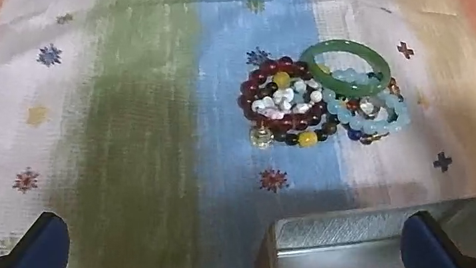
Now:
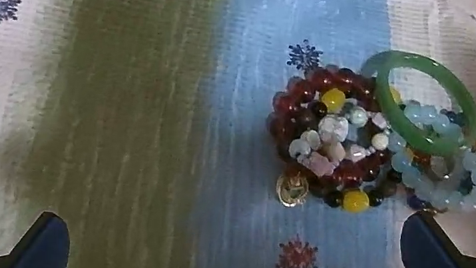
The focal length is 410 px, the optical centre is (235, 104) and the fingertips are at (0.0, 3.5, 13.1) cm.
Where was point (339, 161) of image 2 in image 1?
[288, 111]
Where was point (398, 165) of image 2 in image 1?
[332, 109]
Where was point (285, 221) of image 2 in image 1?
[260, 159]
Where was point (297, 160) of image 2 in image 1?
[258, 112]
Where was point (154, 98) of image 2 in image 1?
[160, 97]
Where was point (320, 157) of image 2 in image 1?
[274, 109]
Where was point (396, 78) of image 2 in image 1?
[325, 59]
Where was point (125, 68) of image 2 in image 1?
[139, 82]
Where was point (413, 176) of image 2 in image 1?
[346, 115]
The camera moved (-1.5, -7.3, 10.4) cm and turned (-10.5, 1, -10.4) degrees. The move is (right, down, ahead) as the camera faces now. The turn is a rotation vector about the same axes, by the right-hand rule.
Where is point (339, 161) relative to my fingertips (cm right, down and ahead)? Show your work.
In image 1: (288, 111)
Lens distortion: small
Without the rotation = (288, 111) rotated by (10.5, -1, 10.4) degrees = (286, 45)
Shift in y = 45 − 161 = -116 px
Pixels from centre = 45 − 104 = -59 px
Depth = (focal length × move down − pixels from centre × move ahead) / shift = (410 × (-7.3) − (-59) × 10.4) / (-116) = (-2993 − (-613.6)) / (-116) = -2379.4 / (-116) = 20.5 cm
Right of the camera = (x − centre x) × depth / focal length = (339 − 235) × 20.5 / 410 = 5.2 cm
Down from the camera = (y − centre y) × depth / focal length = (161 − 104) × 20.5 / 410 = 2.9 cm
Offset = (right, down, depth) − fingertips = (5.2, 2.9, 20.5) − (0.0, 3.5, 13.1) = (5.2, -0.6, 7.4) cm
Between the fingers? no
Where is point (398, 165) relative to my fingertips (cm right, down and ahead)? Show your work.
In image 1: (332, 109)
Lens distortion: noticeable, but triangulation still works here
Without the rotation = (332, 109) rotated by (10.5, -1, 10.4) degrees = (330, 51)
Shift in y = 51 − 165 = -114 px
Pixels from centre = 51 − 104 = -53 px
Depth = (focal length × move down − pixels from centre × move ahead) / shift = (410 × (-7.3) − (-53) × 10.4) / (-114) = (-2993 − (-551.2)) / (-114) = -2441.8 / (-114) = 21.4 cm
Right of the camera ≈ 9.1 cm
Down from the camera ≈ 3.4 cm
Offset = (right, down, depth) − fingertips = (9.1, 3.4, 21.4) − (0.0, 3.5, 13.1) = (9.1, -0.1, 8.3) cm
Between the fingers? no
